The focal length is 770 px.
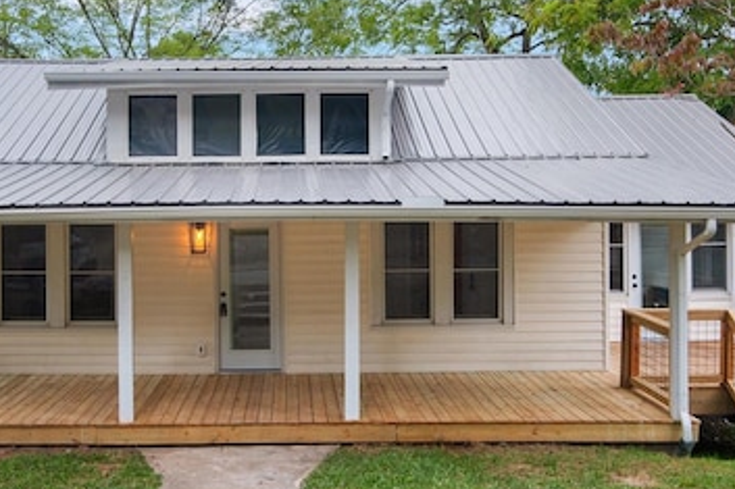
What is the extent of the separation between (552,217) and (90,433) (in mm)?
4741

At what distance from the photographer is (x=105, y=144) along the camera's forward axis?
29.2 ft

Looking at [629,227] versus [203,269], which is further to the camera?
[629,227]

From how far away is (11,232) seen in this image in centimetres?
912

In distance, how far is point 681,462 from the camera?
7.34m

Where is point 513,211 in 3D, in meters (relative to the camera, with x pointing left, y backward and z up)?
(-1.28, -7.02, 0.31)

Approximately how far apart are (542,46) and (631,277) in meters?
9.75

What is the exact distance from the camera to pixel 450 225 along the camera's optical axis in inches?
379

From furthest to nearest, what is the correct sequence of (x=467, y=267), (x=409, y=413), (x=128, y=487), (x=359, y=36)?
1. (x=359, y=36)
2. (x=467, y=267)
3. (x=409, y=413)
4. (x=128, y=487)

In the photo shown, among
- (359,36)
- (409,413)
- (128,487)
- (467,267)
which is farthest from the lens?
(359,36)

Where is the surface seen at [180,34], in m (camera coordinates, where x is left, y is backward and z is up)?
(5.37, -21.19, 6.03)

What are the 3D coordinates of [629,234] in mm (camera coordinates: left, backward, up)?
(-3593, -11138, 170)

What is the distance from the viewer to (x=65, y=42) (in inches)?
837

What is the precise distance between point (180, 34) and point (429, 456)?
677 inches

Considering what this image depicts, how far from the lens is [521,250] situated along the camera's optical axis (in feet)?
32.1

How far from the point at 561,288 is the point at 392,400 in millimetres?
2870

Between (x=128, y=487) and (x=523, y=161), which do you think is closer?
(x=128, y=487)

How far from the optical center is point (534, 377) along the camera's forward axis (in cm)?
947

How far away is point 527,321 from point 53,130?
21.1ft

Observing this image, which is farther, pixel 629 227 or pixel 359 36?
pixel 359 36

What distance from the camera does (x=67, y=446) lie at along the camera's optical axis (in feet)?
23.4

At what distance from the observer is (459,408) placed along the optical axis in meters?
8.00

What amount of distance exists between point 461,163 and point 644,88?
33.2 ft
